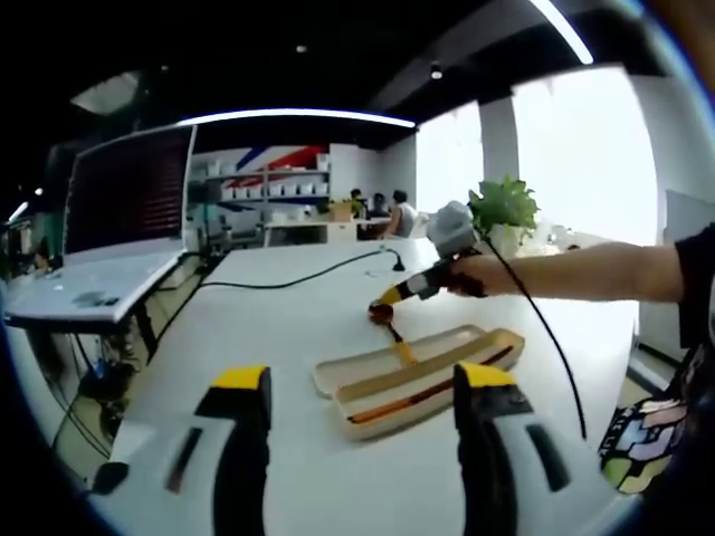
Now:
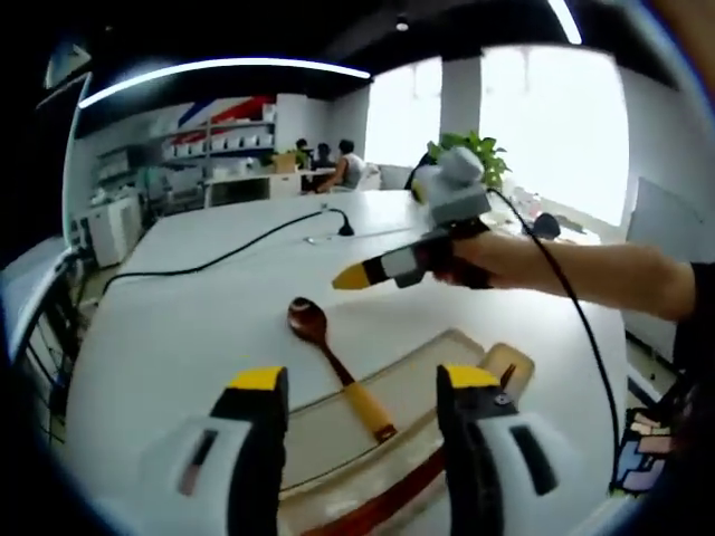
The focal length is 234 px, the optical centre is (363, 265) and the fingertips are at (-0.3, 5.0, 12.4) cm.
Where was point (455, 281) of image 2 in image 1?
[462, 293]
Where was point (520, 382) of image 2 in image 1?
[512, 358]
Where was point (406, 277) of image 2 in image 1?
[424, 292]
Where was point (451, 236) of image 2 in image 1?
[450, 262]
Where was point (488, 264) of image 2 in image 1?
[481, 277]
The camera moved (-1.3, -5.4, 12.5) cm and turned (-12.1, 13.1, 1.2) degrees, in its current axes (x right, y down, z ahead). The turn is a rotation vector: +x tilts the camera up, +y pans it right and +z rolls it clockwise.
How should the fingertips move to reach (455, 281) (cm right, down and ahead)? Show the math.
Match in image 1: (462, 293)
Lens distortion: too large to triangulate
Depth by eye ≈ 22.5 cm
Right of the camera ≈ 9.3 cm
Down from the camera ≈ 1.7 cm
Offset = (right, down, depth) - fingertips = (9.3, 1.7, 22.5) - (-0.3, 5.0, 12.4) = (9.6, -3.3, 10.1) cm
Would closing now pinch that exact spot? no
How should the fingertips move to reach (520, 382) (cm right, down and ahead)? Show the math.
Match in image 1: (512, 358)
Lens distortion: too large to triangulate
Depth by eye ≈ 15.8 cm
Right of the camera ≈ 14.3 cm
Down from the camera ≈ 10.7 cm
Offset = (right, down, depth) - fingertips = (14.3, 10.7, 15.8) - (-0.3, 5.0, 12.4) = (14.6, 5.7, 3.4) cm
Would closing now pinch that exact spot? no
